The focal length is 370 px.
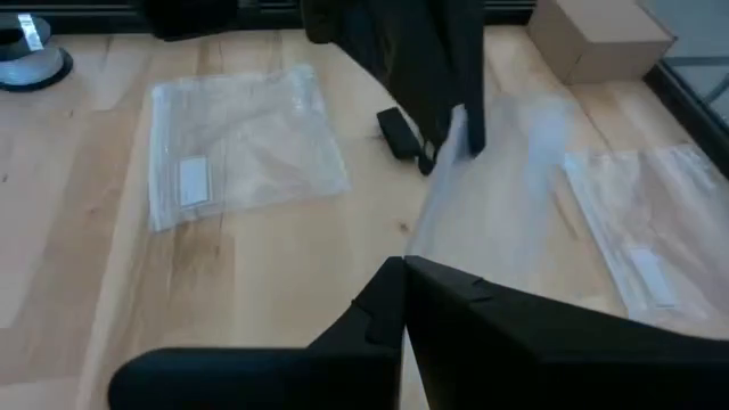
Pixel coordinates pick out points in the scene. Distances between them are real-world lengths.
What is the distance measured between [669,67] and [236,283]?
497mm

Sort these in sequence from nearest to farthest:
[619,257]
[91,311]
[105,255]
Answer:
1. [91,311]
2. [105,255]
3. [619,257]

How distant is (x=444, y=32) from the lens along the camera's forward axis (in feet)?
0.349

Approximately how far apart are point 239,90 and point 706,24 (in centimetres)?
269.8

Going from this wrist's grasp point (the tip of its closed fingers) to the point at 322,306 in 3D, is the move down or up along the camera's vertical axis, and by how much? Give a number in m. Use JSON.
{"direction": "down", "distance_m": 0.051}

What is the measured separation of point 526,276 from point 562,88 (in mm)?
242

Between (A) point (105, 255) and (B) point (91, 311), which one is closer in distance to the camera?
(B) point (91, 311)

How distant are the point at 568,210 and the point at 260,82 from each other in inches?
12.29

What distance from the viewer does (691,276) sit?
11.34 inches

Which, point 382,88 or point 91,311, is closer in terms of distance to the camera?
point 91,311

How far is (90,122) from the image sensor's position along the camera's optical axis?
1.063 feet

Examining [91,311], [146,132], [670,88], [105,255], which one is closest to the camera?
[91,311]

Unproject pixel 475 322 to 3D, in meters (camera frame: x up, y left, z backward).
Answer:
(-0.019, -0.018, -0.060)

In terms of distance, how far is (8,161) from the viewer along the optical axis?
0.296 metres

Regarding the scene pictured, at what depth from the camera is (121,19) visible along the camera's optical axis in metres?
0.386

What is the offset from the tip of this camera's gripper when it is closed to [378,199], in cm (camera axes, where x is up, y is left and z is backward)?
(2.3, 0.0, -19.6)

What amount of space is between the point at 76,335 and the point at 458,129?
26.5 centimetres

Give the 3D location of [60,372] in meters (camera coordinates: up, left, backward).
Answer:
(-0.100, 0.183, -0.219)

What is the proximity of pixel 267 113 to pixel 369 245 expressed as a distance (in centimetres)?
16.4

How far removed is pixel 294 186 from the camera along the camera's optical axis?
30.4 centimetres

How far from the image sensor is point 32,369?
0.219m

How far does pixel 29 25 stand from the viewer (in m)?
0.332

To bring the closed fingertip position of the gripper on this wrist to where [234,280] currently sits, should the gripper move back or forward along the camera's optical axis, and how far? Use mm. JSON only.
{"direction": "forward", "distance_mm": 148}

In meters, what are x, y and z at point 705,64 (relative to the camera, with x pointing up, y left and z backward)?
(0.685, -1.642, -1.772)

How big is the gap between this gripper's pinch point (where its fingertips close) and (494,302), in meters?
0.047

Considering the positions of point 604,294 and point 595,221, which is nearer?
point 604,294

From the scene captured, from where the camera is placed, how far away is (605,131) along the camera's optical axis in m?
0.372
